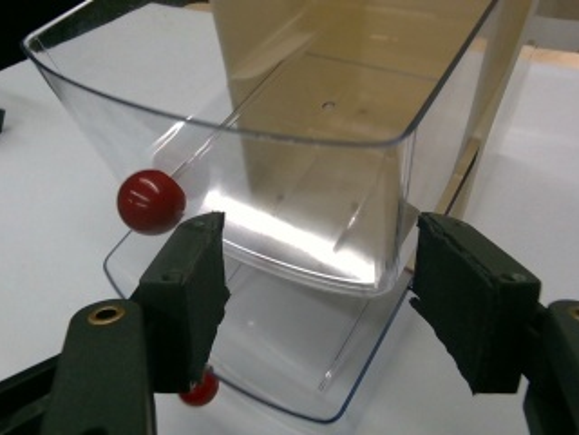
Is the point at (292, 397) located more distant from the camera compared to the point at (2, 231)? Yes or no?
No.
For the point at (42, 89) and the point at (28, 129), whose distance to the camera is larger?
point at (42, 89)
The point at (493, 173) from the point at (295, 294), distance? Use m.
0.175
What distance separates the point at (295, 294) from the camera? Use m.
0.230
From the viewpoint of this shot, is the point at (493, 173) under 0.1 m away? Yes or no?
No.
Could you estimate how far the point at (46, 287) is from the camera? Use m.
0.255
